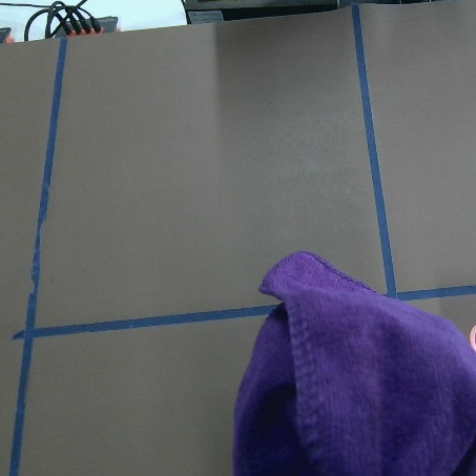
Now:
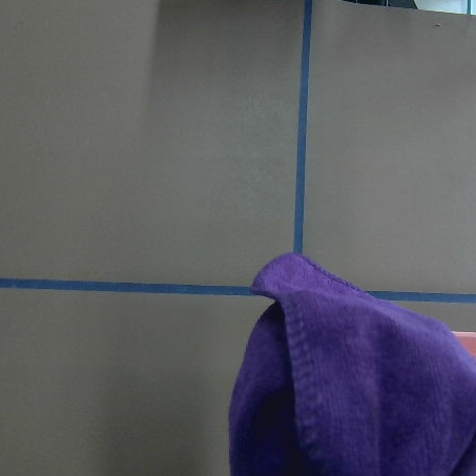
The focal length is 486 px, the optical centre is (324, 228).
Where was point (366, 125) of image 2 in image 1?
[433, 122]
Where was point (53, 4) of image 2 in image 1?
[120, 60]
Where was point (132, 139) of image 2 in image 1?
[213, 173]
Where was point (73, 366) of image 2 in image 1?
[194, 394]
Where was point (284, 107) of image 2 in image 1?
[349, 119]
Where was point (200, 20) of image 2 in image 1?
[256, 49]
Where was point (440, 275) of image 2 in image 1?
out of view
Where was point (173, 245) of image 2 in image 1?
[267, 267]
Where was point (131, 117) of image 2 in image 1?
[209, 152]
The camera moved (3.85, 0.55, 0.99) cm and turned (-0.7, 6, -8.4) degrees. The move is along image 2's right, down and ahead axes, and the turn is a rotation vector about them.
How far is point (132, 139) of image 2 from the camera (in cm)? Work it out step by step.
In image 1: (213, 173)
Lens distortion: small
Without the rotation = (213, 173) rotated by (0.7, -6, 8.4) degrees = (168, 145)
Shift in x = 168 - 132 = 36 px
Pixels from centre = 168 - 324 = -156 px
Depth = (focal length * move right - pixels from centre * move ahead) / shift = (486 * 3.85 - (-156) * 0.99) / 36 = (1871.1 - (-154.44)) / 36 = 2025.54 / 36 = 56.3 cm
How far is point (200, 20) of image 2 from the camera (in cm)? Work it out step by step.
In image 1: (256, 49)
Lens distortion: small
Without the rotation = (256, 49) rotated by (0.7, -6, 8.4) degrees = (231, 27)
Shift in x = 231 - 200 = 31 px
Pixels from centre = 231 - 324 = -93 px
Depth = (focal length * move right - pixels from centre * move ahead) / shift = (486 * 3.85 - (-93) * 0.99) / 31 = (1871.1 - (-92.07)) / 31 = 1963.17 / 31 = 63.3 cm
